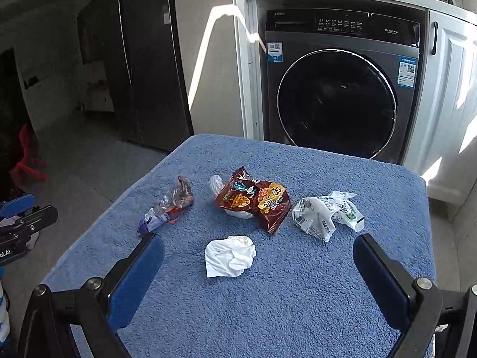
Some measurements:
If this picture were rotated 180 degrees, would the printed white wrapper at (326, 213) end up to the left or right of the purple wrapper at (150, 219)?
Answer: left
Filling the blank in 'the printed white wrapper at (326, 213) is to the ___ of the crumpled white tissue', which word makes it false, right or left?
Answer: left
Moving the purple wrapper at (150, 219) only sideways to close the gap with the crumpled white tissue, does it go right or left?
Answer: right
